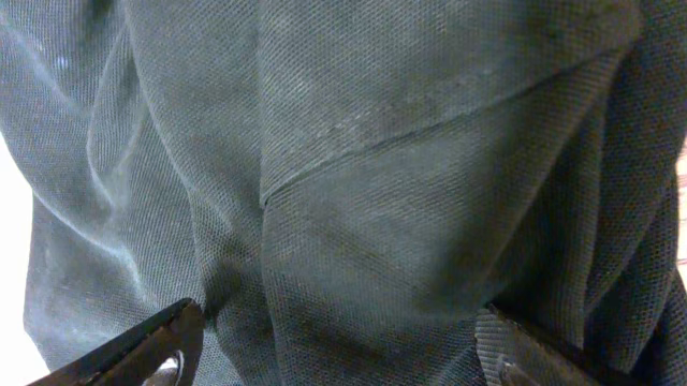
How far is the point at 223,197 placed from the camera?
0.314 ft

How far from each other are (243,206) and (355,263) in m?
0.035

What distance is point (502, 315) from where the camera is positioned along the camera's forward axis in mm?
81

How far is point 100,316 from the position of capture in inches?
4.92

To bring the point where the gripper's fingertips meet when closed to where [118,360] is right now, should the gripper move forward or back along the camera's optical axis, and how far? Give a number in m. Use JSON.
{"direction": "back", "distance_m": 0.033}

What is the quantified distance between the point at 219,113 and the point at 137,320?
0.080 metres

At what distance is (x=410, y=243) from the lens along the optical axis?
0.082 m

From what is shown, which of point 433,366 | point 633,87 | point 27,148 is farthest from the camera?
point 27,148

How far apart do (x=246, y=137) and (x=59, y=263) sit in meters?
0.104

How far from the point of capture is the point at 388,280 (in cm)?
8.7

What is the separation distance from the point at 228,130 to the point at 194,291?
5.2 centimetres

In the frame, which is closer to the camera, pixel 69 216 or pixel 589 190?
pixel 589 190

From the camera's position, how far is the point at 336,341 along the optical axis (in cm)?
9.7

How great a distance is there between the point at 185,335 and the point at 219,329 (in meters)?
0.022

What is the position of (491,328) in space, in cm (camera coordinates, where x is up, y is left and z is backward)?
(-3.4, -3.8, -8.7)

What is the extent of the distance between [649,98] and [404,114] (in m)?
0.050

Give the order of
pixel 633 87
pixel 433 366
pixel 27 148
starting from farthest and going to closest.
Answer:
pixel 27 148 → pixel 433 366 → pixel 633 87

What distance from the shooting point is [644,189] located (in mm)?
74

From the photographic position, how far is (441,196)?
0.076 meters

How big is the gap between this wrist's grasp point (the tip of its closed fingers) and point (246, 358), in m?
0.035

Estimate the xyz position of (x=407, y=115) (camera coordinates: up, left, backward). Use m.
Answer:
(0.017, -0.014, -0.075)

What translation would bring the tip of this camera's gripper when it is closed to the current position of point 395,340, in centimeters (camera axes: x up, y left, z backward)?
(-0.6, -1.5, 0.0)

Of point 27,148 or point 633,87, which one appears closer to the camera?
point 633,87

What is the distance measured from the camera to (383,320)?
92mm

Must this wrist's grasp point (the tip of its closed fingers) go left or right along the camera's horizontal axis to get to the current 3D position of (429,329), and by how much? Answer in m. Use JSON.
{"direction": "right", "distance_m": 0.024}

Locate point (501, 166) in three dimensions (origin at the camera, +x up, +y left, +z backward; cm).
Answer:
(0.5, -3.4, -7.4)

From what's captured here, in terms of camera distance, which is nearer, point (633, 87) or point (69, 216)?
point (633, 87)
